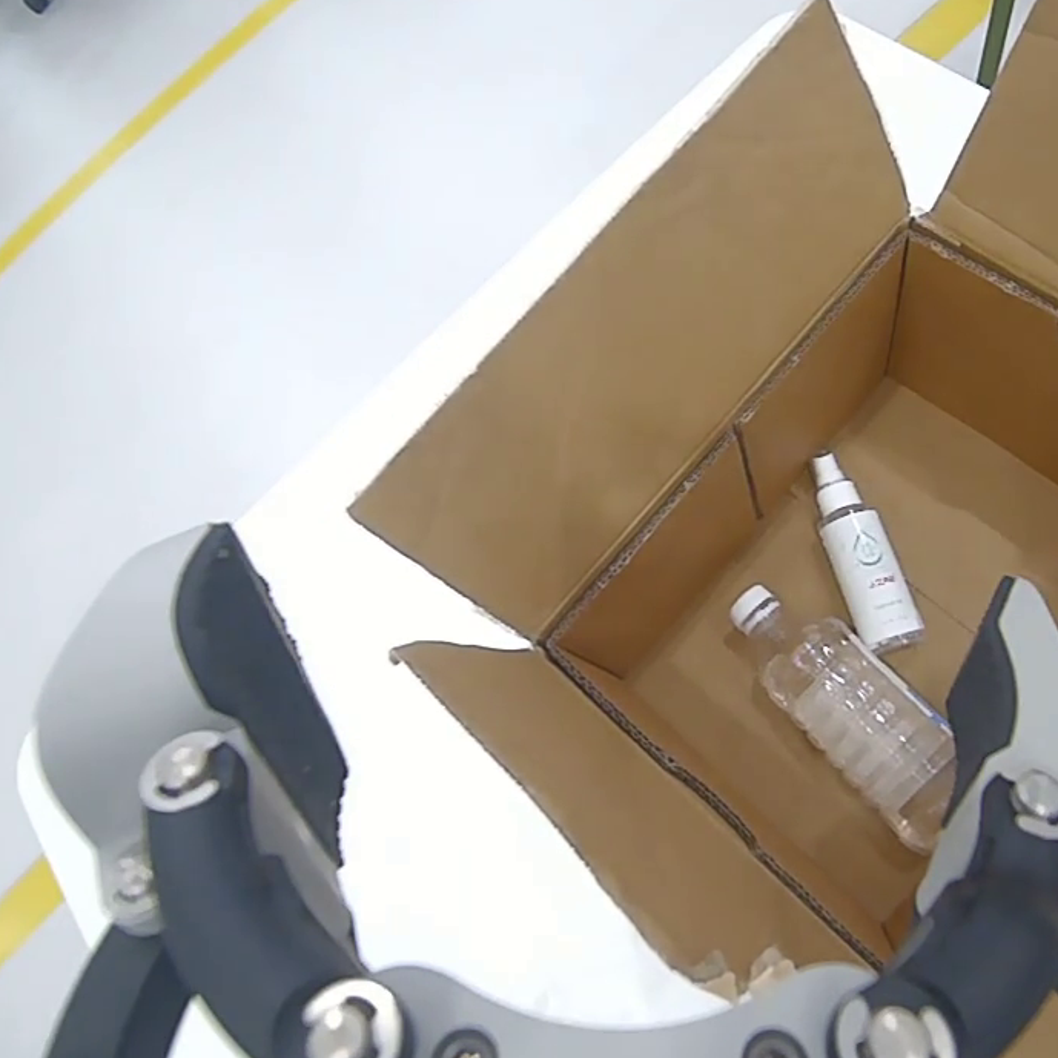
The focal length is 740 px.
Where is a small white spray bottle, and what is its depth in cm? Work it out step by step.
Pixel: (857, 544)
Endpoints: (818, 455), (897, 646)
Apparent span = √((897 - 818)² + (646 - 455)²) = 207 px
True span ≈ 13.6 cm
Depth = focal length · true span / apparent span = 740 · 13.6 / 207 = 48.6 cm
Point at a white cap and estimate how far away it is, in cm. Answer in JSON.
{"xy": [754, 601], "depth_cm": 46.3}
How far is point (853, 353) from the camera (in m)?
0.443
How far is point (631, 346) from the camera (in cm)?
33.0
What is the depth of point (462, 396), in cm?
29.7
